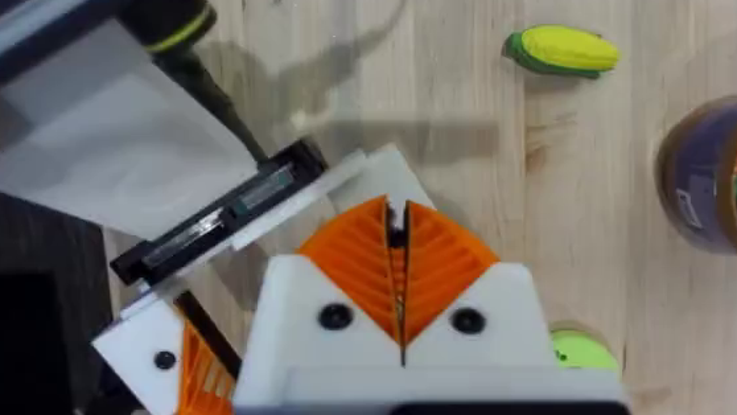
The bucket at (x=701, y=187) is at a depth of 34 centimetres.
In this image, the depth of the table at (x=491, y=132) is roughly 40 centimetres.
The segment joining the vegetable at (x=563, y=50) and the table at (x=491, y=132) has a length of 8 centimetres.
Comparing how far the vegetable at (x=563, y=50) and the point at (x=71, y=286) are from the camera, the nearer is the vegetable at (x=563, y=50).
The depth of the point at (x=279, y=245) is 42 centimetres.
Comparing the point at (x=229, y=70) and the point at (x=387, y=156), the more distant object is the point at (x=229, y=70).
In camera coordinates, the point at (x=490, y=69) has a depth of 40 centimetres.
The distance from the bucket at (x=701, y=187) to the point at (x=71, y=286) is 148 centimetres.
